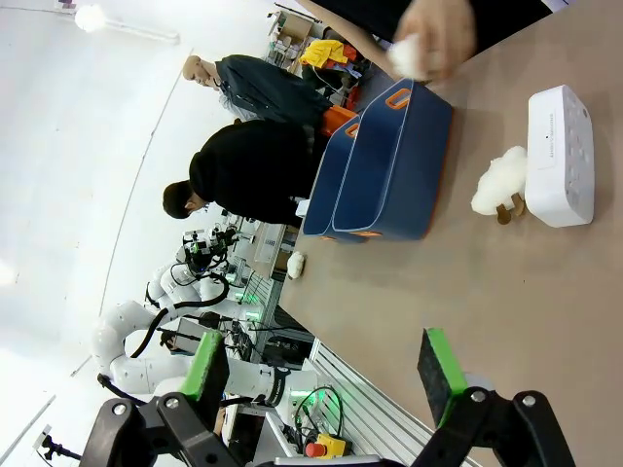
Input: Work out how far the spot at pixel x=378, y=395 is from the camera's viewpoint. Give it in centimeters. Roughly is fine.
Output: Approximately 78 cm
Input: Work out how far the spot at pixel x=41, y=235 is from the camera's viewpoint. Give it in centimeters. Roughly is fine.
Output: Approximately 404 cm
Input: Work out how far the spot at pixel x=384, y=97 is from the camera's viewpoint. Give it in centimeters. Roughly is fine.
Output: Approximately 65 cm
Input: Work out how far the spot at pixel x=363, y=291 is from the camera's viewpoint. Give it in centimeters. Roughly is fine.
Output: Approximately 69 cm
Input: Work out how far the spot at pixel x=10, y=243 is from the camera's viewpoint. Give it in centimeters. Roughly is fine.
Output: Approximately 380 cm
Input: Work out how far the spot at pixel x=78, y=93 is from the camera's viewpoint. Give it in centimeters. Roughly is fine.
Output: Approximately 394 cm
